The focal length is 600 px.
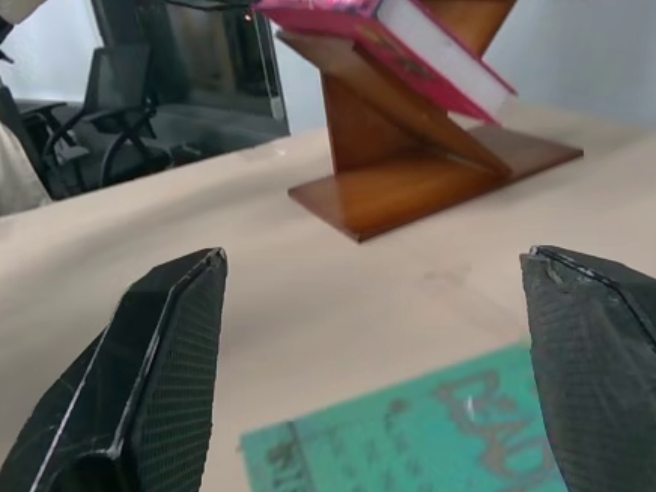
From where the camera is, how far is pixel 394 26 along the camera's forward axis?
1.405ft

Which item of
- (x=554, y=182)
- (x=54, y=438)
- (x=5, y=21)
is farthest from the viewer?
(x=554, y=182)

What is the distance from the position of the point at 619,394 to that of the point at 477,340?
317 millimetres

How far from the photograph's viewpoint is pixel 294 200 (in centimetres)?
63.8

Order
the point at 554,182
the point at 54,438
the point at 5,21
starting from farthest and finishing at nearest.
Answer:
the point at 554,182 → the point at 5,21 → the point at 54,438

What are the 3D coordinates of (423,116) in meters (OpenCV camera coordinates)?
(0.090, -0.122, 0.555)

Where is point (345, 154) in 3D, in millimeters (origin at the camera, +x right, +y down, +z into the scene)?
(19, -103, 659)

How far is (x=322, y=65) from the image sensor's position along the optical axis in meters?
0.579

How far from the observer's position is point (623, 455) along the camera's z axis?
0.070 metres

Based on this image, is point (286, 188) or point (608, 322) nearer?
point (608, 322)

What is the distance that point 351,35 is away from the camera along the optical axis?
1.559ft

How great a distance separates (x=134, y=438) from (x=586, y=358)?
0.186ft

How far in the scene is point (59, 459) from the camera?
0.060 metres

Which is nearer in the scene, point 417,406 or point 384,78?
point 417,406

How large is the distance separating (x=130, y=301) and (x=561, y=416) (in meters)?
0.063

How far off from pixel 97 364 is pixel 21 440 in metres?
0.011

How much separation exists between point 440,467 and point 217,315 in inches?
8.50

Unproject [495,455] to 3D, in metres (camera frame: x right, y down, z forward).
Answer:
(0.078, 0.097, 0.283)

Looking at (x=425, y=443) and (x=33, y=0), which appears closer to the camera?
(x=425, y=443)

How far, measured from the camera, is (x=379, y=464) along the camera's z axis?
288mm

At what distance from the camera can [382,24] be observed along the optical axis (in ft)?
1.391

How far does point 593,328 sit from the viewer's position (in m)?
0.077

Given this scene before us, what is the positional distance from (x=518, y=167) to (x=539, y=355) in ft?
1.739
